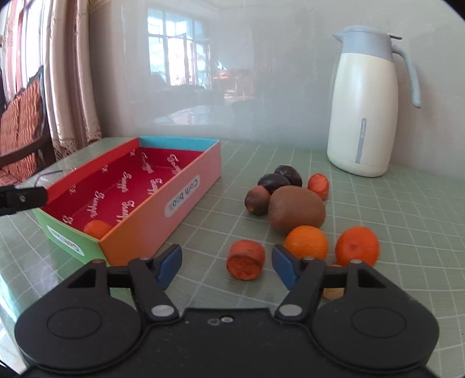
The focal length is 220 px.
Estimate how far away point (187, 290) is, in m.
0.162
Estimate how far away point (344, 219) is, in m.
0.231
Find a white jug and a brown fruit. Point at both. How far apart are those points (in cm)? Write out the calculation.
White jug: pixel (365, 115), depth: about 27.1 cm
Brown fruit: pixel (257, 200), depth: about 23.4 cm
Offset across the image: about 22.3 cm
Depth offset = 27.1 - 23.4 = 3.7 cm
Straight-line distance = sqrt(offset across the image^2 + depth offset^2) = sqrt(22.3^2 + 3.7^2) = 22.6 cm
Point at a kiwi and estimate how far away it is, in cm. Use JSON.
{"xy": [296, 213], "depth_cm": 19.3}
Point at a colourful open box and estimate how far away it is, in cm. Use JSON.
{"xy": [163, 215], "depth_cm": 20.1}
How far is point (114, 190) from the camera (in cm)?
30.8
